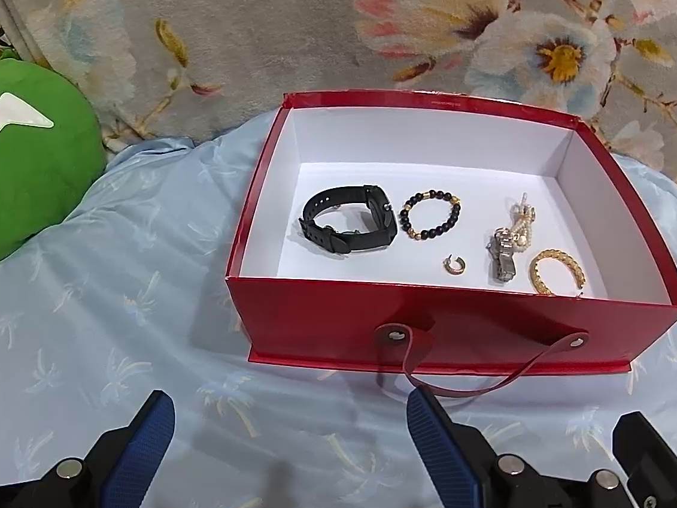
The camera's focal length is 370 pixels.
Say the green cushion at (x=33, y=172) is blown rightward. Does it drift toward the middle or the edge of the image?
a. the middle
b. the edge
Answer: a
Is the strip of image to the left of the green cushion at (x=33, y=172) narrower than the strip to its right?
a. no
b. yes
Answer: b
